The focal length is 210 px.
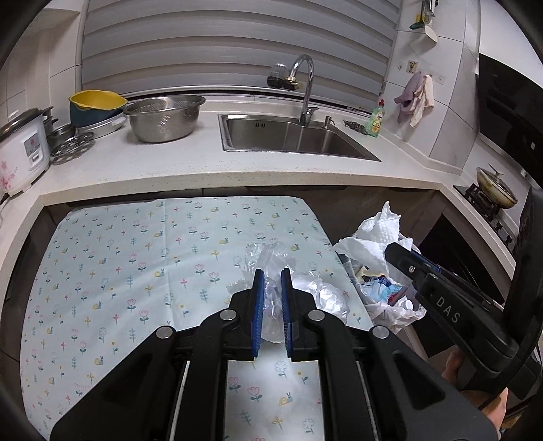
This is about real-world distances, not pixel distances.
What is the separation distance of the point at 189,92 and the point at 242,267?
85.3cm

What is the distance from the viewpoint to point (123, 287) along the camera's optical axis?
0.270 m

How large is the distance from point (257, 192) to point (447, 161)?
3.739 ft

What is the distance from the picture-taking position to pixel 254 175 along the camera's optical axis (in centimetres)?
47.2

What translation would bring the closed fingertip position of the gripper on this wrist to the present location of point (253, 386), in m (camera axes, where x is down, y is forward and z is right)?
(0.178, 0.073, -0.024)

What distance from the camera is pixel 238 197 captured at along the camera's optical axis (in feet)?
1.611

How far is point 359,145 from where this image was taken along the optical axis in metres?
0.792

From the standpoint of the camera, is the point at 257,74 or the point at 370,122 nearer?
the point at 257,74

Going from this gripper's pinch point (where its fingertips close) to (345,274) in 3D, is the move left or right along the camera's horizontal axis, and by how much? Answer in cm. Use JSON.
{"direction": "right", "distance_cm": 13.6}

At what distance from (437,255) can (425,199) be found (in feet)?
0.970

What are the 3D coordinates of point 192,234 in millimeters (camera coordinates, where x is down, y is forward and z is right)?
(28, 386, -154)

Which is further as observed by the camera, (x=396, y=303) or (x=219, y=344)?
(x=396, y=303)

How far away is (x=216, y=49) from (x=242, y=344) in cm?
101.8

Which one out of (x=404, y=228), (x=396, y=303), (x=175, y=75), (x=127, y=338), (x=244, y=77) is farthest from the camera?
(x=404, y=228)

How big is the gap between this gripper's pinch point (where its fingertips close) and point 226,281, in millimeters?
214

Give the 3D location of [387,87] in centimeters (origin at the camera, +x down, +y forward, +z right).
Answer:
(-80.7, 93.5, 70.0)

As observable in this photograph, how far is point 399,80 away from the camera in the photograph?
2.740 ft

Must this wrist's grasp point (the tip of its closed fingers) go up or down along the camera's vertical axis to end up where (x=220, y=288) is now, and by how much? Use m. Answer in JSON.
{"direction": "down", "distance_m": 0.072}

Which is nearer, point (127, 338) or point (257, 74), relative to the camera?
point (127, 338)

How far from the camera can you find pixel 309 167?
1.725 ft

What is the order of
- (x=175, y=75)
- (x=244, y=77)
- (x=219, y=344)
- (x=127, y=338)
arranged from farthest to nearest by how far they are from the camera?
(x=244, y=77) → (x=175, y=75) → (x=127, y=338) → (x=219, y=344)

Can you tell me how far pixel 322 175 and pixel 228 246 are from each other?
305 millimetres

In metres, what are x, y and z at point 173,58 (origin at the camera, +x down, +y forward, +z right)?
(-0.706, 0.628, -0.430)

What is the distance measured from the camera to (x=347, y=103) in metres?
1.018

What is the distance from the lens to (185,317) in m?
0.263

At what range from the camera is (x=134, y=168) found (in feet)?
1.351

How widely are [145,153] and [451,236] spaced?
1.243 metres
